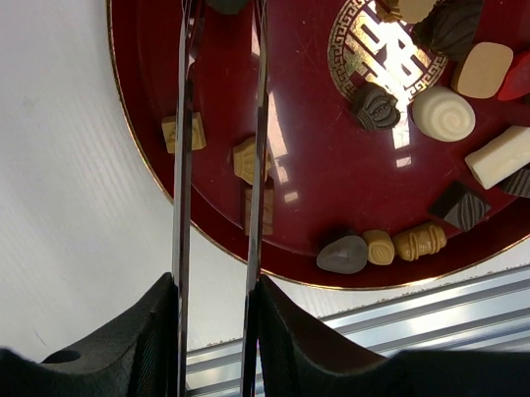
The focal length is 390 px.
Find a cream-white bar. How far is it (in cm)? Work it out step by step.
Location: (511, 149)
Endpoints: (495, 138), (516, 170)
Size in pixels = sqrt((516 - 495)^2 + (170 - 138)^2) = 38 px
Physical size ≈ 2.3 cm
Distance from the camera = focal length * physical size / size in pixels = 390 * 2.3 / 38 = 23.6 cm
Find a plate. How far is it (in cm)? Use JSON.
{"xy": [338, 176], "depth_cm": 24.9}
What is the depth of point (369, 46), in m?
0.211
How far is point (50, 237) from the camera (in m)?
0.270
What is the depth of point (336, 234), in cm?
26.2
